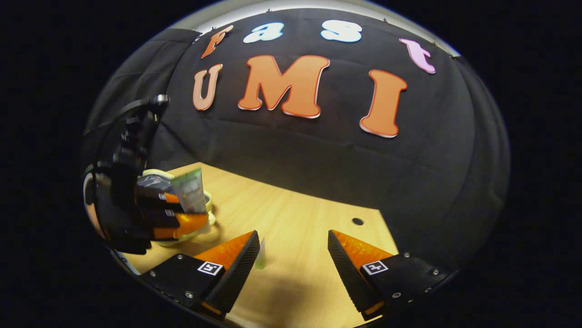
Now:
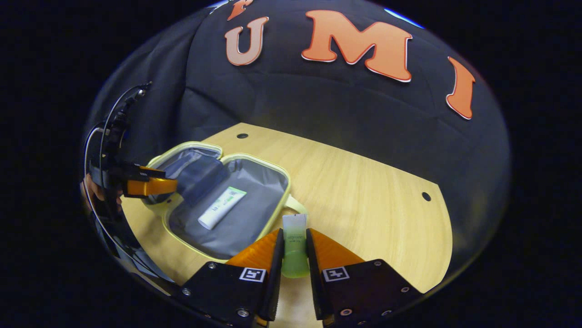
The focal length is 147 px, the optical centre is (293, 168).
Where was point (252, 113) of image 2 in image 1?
[206, 154]
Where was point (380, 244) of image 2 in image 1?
[285, 259]
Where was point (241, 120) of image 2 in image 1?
[198, 160]
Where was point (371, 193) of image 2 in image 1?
[287, 219]
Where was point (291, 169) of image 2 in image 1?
[222, 198]
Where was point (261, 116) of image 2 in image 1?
[211, 157]
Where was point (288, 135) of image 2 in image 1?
[230, 174]
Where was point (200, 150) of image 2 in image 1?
[160, 176]
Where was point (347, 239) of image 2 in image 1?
hidden
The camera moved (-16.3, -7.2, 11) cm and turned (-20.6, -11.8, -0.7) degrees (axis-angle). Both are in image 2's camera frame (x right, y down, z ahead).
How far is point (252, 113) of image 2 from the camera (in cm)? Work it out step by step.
In image 1: (206, 154)
Lens distortion: too large to triangulate
Estimated depth ≈ 68.9 cm
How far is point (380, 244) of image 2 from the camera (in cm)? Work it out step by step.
In image 1: (285, 259)
Lens distortion: too large to triangulate
Estimated depth ≈ 26.5 cm
